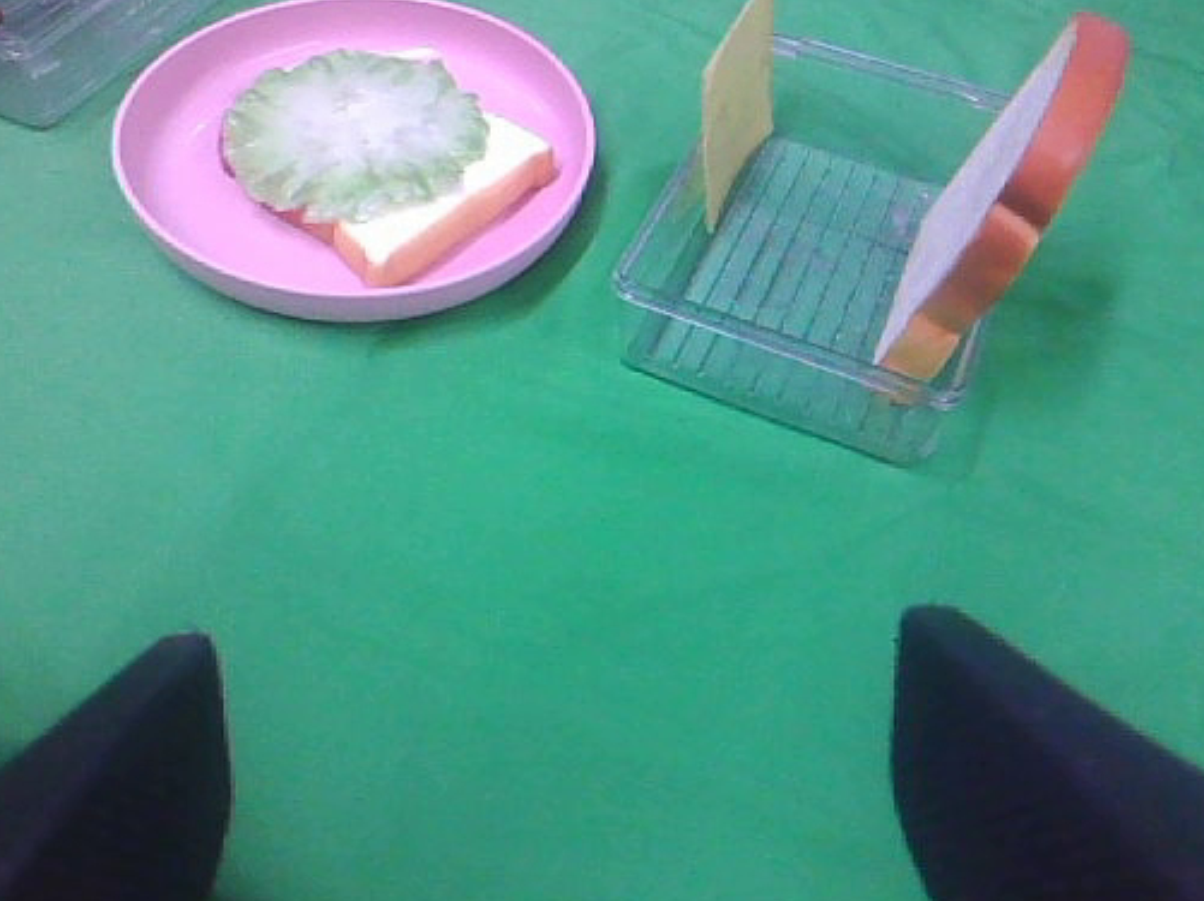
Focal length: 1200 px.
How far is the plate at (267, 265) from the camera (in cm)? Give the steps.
Real size ≈ 19.9 cm
Opposite edges: (114, 157), (592, 157)
Size in pixels = 592 − 114 = 478 px
Distance from the camera = focal length × real size / size in pixels = 1200 × 19.9 / 478 = 50.0 cm
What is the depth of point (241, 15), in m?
0.57
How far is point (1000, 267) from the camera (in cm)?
40.9
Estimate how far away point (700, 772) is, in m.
0.37
